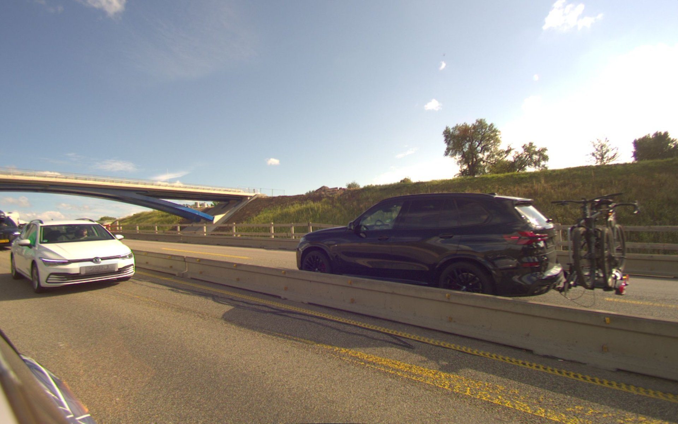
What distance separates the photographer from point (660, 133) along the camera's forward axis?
45.6 m

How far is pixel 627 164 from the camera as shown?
135 feet

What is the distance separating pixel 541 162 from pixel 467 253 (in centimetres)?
5879

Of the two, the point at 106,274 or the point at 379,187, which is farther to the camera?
the point at 379,187

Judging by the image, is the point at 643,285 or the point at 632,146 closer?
the point at 643,285

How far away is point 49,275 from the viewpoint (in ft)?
24.3

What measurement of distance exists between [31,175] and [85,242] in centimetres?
5906

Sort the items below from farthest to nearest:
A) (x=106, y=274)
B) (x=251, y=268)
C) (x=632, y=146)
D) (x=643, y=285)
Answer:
(x=632, y=146), (x=251, y=268), (x=106, y=274), (x=643, y=285)

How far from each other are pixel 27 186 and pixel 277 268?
61720 millimetres

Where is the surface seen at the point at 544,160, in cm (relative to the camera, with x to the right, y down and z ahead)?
(3267, -753, 5463)

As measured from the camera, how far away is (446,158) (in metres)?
73.6

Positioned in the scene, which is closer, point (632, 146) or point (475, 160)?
point (632, 146)

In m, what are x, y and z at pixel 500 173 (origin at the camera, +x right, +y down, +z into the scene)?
(27.26, -5.95, 57.74)

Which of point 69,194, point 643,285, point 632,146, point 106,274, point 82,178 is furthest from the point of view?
point 69,194

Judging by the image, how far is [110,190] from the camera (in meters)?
61.8

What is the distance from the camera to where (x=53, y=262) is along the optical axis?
7633 mm

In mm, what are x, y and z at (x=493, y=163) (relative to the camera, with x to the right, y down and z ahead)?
(31543, -9164, 69640)

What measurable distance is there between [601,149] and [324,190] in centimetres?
4652

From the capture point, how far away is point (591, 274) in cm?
423

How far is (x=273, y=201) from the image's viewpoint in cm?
7730

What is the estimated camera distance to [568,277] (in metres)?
4.28

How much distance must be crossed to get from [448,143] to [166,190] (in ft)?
186

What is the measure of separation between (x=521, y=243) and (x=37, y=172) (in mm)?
66825
